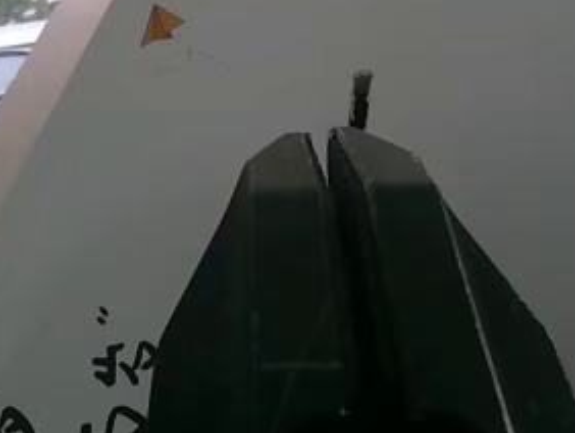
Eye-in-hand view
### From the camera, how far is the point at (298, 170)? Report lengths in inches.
about 3.3 inches

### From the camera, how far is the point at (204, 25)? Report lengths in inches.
about 6.0 inches

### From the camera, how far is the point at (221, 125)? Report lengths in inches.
about 5.2 inches

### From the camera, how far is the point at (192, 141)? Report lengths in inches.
about 5.1 inches

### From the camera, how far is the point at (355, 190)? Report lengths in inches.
about 3.1 inches

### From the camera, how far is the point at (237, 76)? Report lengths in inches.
about 5.5 inches

